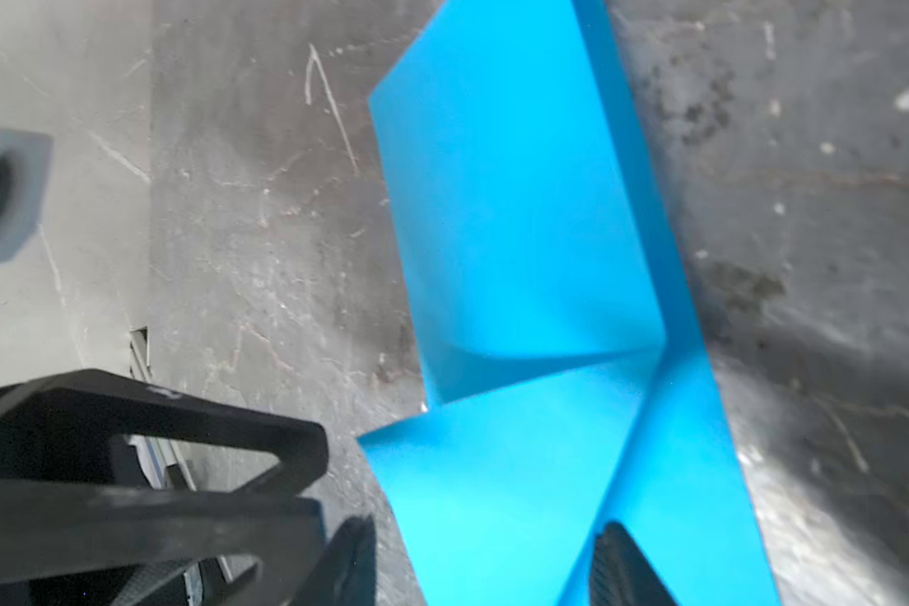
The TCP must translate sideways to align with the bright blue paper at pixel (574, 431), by two centimetres right.
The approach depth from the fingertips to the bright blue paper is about three centimetres.
